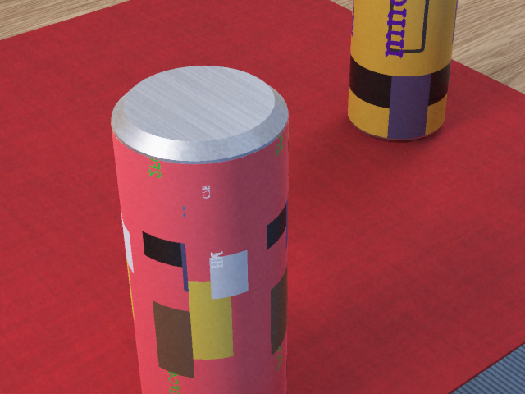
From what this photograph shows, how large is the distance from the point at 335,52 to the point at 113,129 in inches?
13.50

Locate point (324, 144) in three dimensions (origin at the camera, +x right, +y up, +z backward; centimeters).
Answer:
(3.3, 2.8, -52.0)

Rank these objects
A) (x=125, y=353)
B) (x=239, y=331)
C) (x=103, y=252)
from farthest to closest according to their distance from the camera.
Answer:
(x=103, y=252) > (x=125, y=353) > (x=239, y=331)

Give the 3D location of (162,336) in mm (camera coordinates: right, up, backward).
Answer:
(-32, -45, -314)

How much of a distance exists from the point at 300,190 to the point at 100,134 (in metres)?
0.121

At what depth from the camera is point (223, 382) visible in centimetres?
32.1

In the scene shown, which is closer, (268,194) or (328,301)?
(268,194)

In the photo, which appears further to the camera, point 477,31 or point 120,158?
point 477,31

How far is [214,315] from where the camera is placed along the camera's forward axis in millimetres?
303

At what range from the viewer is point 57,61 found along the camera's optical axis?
0.600 meters

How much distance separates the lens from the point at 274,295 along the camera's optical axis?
314mm

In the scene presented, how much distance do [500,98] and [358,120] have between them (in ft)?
0.308

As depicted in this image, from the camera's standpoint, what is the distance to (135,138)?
27.6 centimetres

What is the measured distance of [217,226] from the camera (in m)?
0.284

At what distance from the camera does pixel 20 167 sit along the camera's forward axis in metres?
0.505

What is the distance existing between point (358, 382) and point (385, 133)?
0.572ft

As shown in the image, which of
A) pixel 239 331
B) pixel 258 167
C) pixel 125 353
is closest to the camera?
pixel 258 167

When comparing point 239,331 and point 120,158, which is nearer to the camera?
point 120,158

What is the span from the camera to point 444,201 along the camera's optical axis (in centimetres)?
47.6

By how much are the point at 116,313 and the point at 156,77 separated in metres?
0.143

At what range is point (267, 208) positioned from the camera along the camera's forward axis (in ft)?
0.954

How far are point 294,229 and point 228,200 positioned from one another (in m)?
0.182

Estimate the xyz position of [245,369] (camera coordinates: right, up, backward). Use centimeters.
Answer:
(-0.6, -5.7, -32.1)
